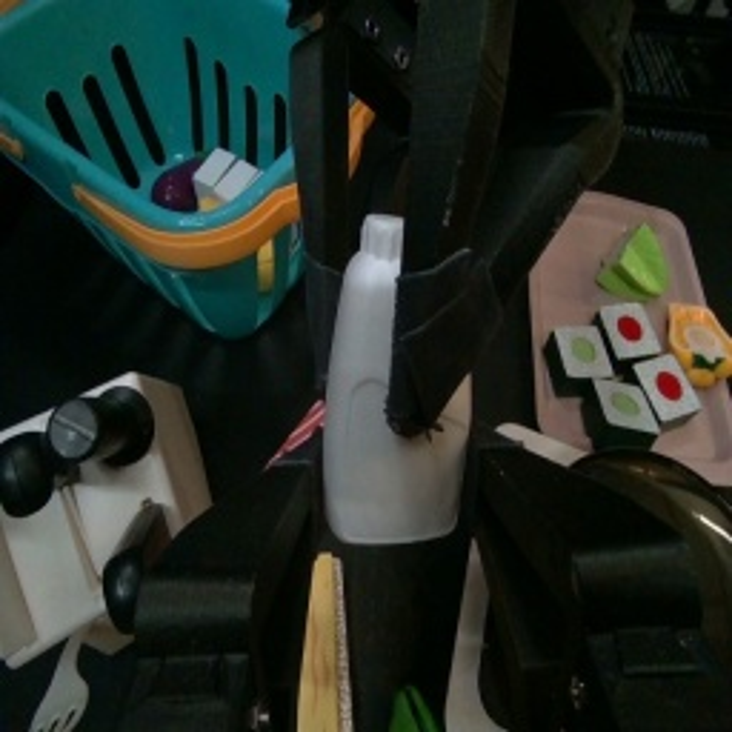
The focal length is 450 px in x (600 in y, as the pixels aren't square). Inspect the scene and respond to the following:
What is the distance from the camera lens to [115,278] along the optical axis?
318 millimetres

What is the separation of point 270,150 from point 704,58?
47.2cm

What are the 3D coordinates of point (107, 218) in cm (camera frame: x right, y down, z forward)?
(-12.2, -5.3, 20.8)

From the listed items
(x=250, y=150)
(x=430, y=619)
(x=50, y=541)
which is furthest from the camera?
(x=250, y=150)

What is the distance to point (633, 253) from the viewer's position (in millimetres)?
322

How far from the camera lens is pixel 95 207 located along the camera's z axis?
0.21 metres

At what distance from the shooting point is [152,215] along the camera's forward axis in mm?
200

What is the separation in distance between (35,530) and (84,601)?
0.081 feet

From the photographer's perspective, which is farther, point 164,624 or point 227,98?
point 227,98

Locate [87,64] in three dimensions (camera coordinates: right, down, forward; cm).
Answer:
(-18.7, -15.3, 29.6)

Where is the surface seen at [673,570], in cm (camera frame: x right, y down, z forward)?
(4.9, 2.4, 7.1)

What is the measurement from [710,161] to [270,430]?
44.1cm

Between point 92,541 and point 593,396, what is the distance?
275 mm

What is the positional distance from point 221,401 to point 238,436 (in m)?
0.02

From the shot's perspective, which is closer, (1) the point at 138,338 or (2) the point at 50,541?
(2) the point at 50,541

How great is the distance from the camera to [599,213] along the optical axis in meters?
0.37

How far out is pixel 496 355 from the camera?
1.028 feet

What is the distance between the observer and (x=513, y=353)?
12.39 inches

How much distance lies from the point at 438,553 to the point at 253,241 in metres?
0.16

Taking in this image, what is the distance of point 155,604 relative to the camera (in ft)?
0.23

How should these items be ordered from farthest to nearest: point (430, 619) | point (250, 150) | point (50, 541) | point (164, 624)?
point (250, 150)
point (430, 619)
point (50, 541)
point (164, 624)

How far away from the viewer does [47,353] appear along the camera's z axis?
29.0 cm

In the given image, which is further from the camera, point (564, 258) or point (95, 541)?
point (564, 258)
